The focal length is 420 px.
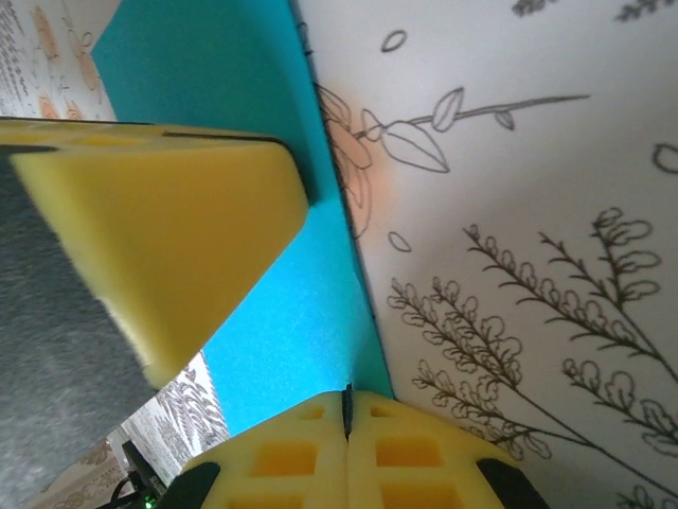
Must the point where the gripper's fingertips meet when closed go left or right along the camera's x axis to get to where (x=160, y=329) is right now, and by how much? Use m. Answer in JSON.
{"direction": "left", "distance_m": 0.025}

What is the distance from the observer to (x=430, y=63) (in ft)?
0.175

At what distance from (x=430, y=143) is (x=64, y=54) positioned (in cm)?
15.9

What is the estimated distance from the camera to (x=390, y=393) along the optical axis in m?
0.084

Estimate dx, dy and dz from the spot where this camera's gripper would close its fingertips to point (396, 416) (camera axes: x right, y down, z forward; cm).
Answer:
(0.9, -0.5, -1.6)

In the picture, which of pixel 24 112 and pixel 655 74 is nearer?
pixel 655 74

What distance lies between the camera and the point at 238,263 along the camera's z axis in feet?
0.211

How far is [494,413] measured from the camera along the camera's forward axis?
0.222ft

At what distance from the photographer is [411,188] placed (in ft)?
0.206

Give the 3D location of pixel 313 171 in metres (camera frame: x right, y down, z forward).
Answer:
(-0.005, -0.015, 0.076)

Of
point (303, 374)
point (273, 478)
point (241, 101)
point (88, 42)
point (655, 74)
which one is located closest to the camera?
point (655, 74)

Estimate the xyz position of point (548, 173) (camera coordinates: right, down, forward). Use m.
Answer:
(0.024, -0.009, 0.048)

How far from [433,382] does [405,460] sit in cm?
1.4

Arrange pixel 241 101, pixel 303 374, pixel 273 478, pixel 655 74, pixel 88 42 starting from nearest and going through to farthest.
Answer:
pixel 655 74 → pixel 273 478 → pixel 241 101 → pixel 303 374 → pixel 88 42

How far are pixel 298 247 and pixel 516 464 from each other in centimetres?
5.6

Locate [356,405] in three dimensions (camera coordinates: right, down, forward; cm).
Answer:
(0.3, 3.0, 8.2)

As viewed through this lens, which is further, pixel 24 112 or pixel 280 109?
pixel 24 112

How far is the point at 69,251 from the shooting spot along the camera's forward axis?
4.8 cm

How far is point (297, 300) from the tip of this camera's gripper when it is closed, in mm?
28

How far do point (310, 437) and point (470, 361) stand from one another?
0.030 meters

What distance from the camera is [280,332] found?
4.26 inches

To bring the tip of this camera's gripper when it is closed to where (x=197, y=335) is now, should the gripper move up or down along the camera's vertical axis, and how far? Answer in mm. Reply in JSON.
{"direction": "up", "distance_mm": 24}

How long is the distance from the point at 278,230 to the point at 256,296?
4.3 cm

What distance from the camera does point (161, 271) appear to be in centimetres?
5.4

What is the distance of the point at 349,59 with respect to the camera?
0.062 m

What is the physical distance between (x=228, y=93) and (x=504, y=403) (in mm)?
77

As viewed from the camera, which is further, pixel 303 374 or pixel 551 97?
pixel 303 374
